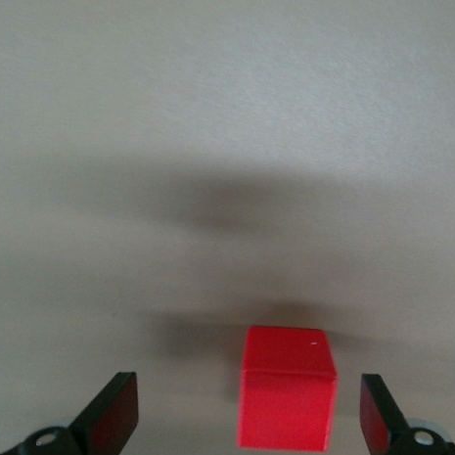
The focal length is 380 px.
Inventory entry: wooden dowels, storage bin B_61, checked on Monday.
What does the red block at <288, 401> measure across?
0.049m
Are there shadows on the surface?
Yes, there are soft shadows on the surface.
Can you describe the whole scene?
A red block sits on a plain, pale grey surface, between the two dark fingers of a gripper at the bottom of the view. Soft, blurry shadows fall across the surface behind the block, and the rest of it is empty.
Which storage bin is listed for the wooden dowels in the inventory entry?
Bin B_61
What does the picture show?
It shows a red block between two black gripper fingers on a plain pale surface.
